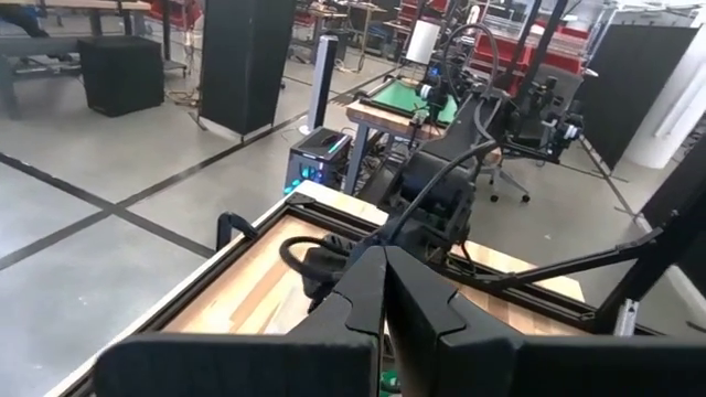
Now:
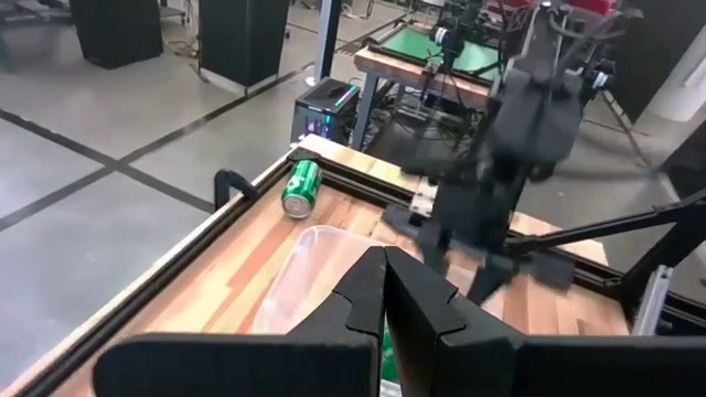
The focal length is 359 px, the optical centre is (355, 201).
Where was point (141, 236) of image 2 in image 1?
[135, 279]
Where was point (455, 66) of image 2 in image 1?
[439, 118]
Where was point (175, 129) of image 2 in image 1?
[172, 174]
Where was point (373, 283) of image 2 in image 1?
on the gripper
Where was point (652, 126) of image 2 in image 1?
[629, 172]
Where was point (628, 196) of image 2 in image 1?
[610, 239]
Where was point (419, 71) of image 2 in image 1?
[407, 122]
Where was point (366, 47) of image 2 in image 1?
[358, 101]
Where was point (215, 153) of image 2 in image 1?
[211, 198]
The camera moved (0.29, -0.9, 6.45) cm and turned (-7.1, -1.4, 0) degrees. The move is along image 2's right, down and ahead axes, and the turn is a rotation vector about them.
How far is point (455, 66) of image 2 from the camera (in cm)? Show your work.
Match in image 1: (439, 118)
Lens distortion: small
Without the rotation = (439, 118) rotated by (7.1, 1.4, 0) degrees = (452, 69)
Shift in x = 452 - 455 = -3 px, too small to triangulate
Depth: about 173.4 cm
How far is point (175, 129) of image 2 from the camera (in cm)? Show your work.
Match in image 1: (172, 174)
Lens distortion: small
Without the rotation = (172, 174) rotated by (7.1, 1.4, 0) degrees = (180, 129)
Shift in x = 180 - 175 = 5 px, too small to triangulate
Depth: about 242.7 cm
